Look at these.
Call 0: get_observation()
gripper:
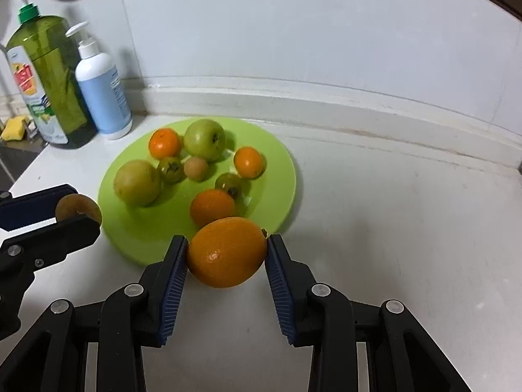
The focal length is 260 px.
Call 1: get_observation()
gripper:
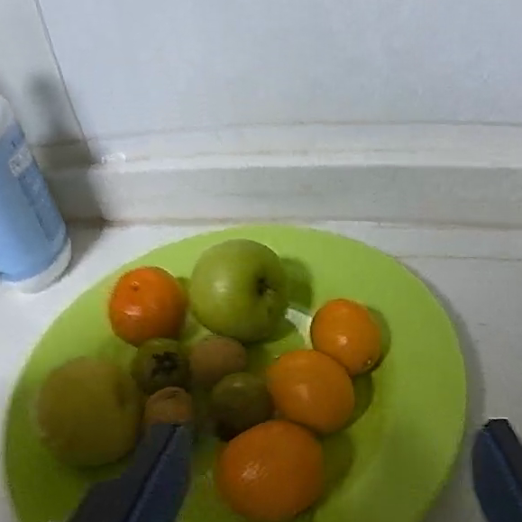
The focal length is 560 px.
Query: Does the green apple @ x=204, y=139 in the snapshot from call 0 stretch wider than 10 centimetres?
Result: no
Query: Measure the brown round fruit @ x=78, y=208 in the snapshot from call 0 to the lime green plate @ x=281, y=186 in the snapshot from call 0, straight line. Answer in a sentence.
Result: The brown round fruit @ x=78, y=208 in the snapshot from call 0 and the lime green plate @ x=281, y=186 in the snapshot from call 0 are 19.0 centimetres apart.
